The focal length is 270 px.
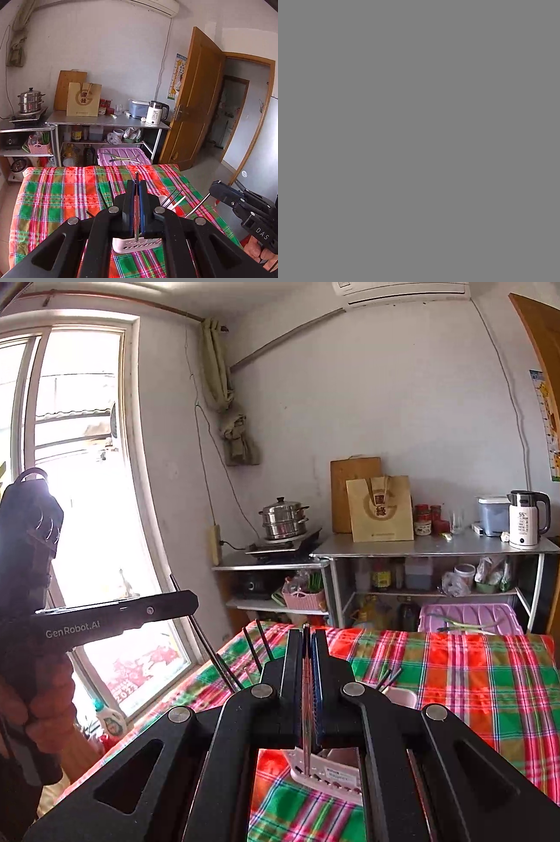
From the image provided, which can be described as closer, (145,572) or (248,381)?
(145,572)

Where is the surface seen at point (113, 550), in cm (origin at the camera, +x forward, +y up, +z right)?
(184.3, 10.6, -135.3)

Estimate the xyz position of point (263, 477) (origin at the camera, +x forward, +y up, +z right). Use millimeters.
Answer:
(1756, 579, -120)

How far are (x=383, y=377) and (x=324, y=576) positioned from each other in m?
1.22

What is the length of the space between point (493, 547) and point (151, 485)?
1.67 m

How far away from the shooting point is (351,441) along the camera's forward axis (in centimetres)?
142.0

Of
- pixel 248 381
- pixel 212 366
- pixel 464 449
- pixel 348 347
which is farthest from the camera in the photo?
pixel 248 381

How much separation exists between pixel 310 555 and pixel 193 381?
1.32 metres

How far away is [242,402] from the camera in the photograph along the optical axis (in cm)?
163.5

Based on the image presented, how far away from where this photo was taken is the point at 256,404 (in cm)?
160.5

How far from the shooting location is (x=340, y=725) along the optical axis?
6.3 centimetres

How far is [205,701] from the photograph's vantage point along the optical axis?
468 mm

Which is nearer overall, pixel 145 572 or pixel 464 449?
pixel 464 449

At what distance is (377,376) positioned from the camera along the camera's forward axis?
1199 millimetres

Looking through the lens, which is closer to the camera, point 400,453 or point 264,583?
point 400,453

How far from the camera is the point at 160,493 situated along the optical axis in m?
1.28

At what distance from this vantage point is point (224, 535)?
1.65 m

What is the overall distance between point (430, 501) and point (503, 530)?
457mm

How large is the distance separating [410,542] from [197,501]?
1.18 m

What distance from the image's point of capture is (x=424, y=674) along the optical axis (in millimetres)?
408

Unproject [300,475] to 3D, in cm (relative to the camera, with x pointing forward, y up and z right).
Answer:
(163.9, 55.5, 12.5)

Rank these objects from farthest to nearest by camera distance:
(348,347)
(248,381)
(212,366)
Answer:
(248,381) → (212,366) → (348,347)

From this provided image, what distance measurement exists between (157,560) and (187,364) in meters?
1.24
